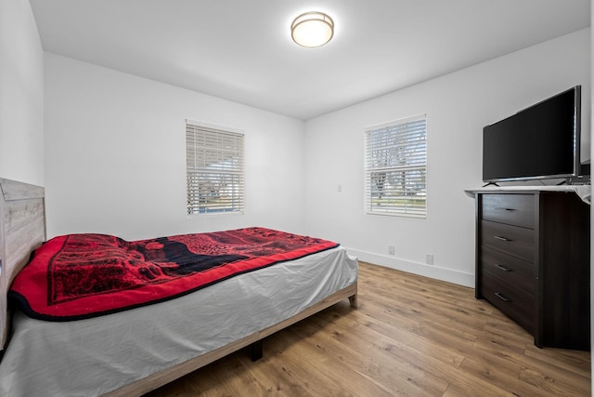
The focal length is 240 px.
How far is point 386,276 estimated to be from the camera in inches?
125

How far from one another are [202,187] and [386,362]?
305 centimetres

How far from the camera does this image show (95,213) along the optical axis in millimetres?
2689

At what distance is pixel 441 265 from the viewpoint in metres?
3.04

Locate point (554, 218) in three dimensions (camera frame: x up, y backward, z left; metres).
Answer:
(-0.14, -1.70, -1.83)

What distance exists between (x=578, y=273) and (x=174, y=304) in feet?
8.55

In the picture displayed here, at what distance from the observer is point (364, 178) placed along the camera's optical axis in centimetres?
387

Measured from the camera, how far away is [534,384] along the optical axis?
4.56 ft

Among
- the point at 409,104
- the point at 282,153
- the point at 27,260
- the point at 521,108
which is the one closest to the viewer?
the point at 27,260

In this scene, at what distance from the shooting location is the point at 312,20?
1.95 m

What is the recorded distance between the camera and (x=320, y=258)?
206cm

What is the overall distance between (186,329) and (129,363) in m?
0.26

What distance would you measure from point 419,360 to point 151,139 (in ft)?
11.7

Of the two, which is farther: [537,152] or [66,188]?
[66,188]

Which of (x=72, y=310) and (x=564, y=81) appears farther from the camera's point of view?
(x=564, y=81)

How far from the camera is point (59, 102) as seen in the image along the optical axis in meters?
2.50

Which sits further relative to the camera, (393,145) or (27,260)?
(393,145)

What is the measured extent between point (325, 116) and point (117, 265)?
3956mm

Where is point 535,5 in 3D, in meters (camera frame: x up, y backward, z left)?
(1.48, -1.85, -1.84)

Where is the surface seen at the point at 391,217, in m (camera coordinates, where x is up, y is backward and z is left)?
(-0.28, -3.56, -1.40)

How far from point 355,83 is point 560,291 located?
112 inches

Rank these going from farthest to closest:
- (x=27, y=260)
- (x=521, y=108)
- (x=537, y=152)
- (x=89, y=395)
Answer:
(x=521, y=108) → (x=537, y=152) → (x=27, y=260) → (x=89, y=395)

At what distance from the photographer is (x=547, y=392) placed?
4.37 ft
